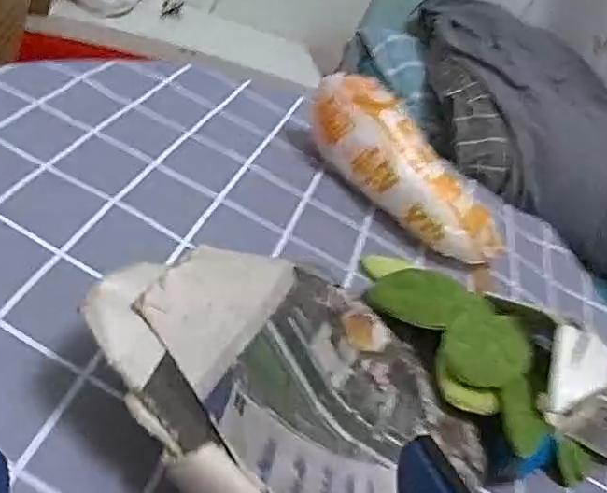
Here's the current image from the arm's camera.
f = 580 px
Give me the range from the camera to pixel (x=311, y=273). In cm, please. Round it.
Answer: 19 cm
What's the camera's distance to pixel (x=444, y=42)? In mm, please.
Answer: 1270 mm
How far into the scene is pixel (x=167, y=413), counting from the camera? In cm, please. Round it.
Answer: 12 cm
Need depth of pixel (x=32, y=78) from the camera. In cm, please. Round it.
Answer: 26 cm
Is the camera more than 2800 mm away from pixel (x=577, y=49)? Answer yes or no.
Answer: no
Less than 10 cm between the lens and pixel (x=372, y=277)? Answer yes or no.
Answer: no
